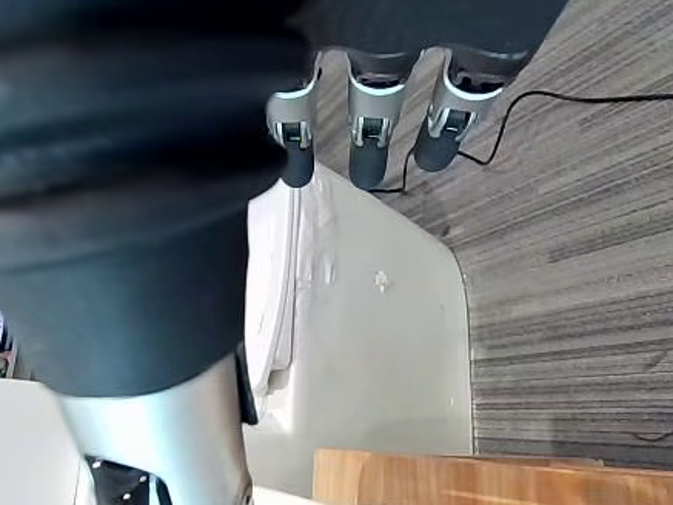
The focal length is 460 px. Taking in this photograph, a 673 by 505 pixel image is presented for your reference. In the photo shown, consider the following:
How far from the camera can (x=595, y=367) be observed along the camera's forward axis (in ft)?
2.223

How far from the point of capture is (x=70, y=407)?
6.5 centimetres

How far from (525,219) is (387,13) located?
822mm

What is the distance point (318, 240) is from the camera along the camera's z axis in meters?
0.668

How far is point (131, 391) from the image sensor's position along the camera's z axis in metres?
0.058

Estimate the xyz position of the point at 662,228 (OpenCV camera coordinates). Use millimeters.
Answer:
(426, -29, 654)

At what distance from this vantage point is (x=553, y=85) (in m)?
0.848

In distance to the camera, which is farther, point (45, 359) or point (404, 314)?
point (404, 314)

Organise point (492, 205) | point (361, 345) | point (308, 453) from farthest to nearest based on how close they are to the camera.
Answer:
1. point (492, 205)
2. point (361, 345)
3. point (308, 453)

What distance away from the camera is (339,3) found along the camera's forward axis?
0.066 metres

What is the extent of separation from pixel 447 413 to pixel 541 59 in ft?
2.086

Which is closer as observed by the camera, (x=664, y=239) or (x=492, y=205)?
(x=664, y=239)

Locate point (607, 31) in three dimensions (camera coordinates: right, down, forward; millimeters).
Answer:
(418, -340, 792)

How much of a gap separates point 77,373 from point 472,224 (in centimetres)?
91.8

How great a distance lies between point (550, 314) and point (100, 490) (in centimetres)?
77.5

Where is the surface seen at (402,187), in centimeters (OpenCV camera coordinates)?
(15.3, -15.1, 112.9)

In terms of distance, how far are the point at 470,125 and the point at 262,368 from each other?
0.461 m

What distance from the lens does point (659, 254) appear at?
650 mm

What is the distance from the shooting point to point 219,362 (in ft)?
0.211

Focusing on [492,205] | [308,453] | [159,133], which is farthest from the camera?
[492,205]

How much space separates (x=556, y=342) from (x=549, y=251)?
146 millimetres

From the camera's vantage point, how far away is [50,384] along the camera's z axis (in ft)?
0.214

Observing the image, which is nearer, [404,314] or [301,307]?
[301,307]
